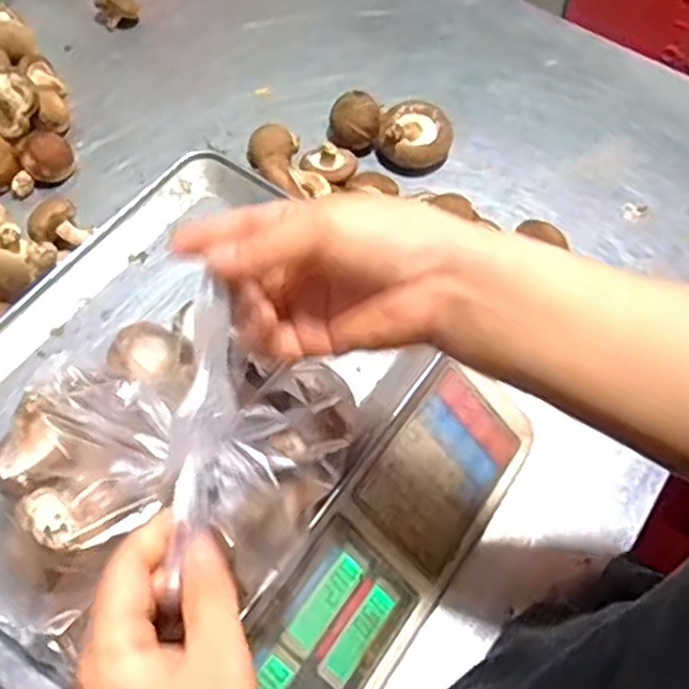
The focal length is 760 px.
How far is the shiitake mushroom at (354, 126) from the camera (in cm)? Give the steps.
Endpoints: (356, 89), (356, 155)
Real size ≈ 6.2 cm
Size in the image = 155 - 89 = 66 px
Depth = focal length * real size / size in the image = 760 * 6.2 / 66 = 71.4 cm
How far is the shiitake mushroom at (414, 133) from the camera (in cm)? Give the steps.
Endpoints: (377, 139), (453, 139)
Real size ≈ 7.1 cm
Size in the image = 453 - 377 = 76 px
Depth = focal length * real size / size in the image = 760 * 7.1 / 76 = 71.0 cm
